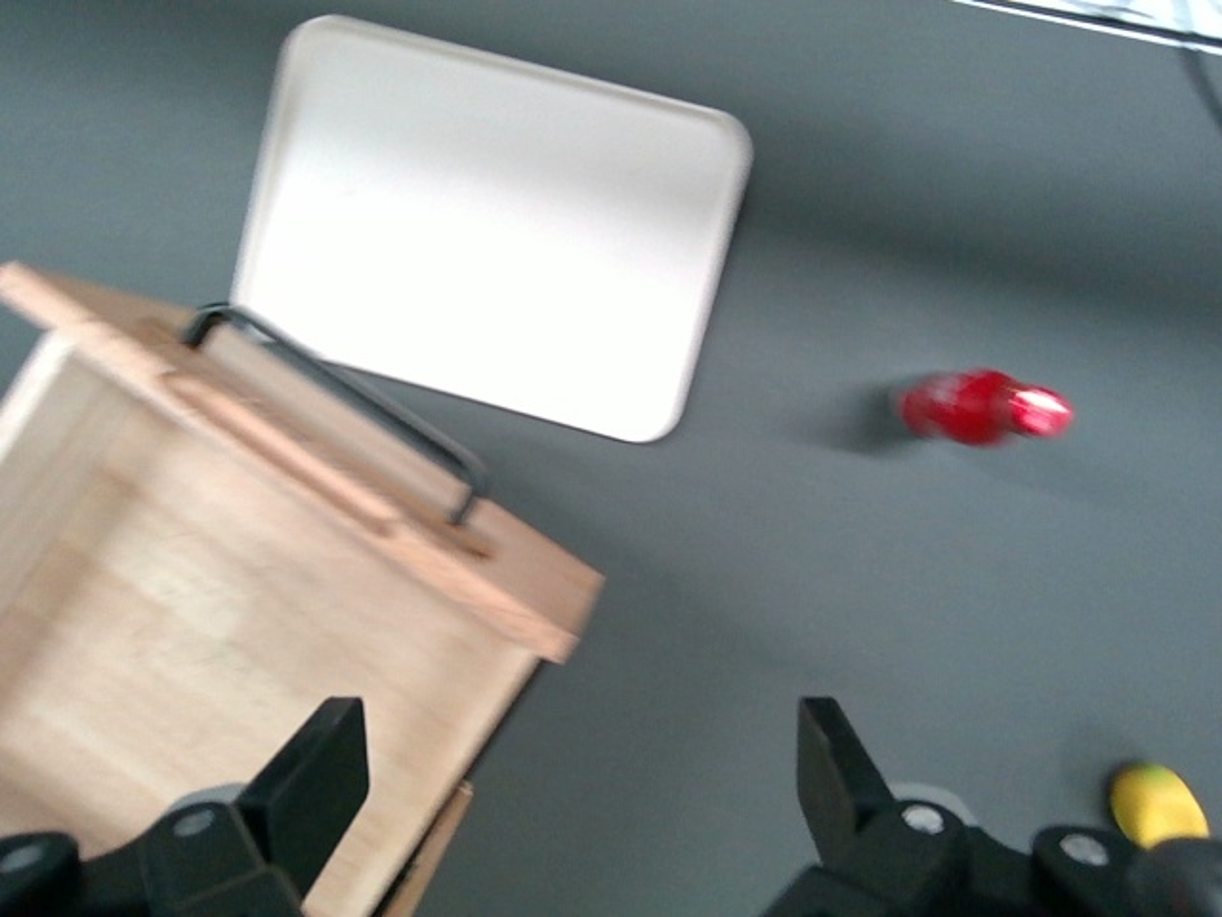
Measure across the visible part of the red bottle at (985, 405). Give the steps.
Actual size ~ 4.9 cm
Opposite edges: (985, 369), (985, 446)
Apparent size = 446 - 369 = 77 px
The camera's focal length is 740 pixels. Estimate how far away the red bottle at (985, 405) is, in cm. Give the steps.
Distance from the camera = focal length * actual size / apparent size = 740 * 4.9 / 77 = 47.1 cm
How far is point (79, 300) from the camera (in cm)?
33.0
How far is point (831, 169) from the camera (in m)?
0.585
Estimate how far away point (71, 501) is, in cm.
42.4
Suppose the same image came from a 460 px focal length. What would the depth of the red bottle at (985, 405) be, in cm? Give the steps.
Distance from the camera = focal length * actual size / apparent size = 460 * 4.9 / 77 = 29.3 cm
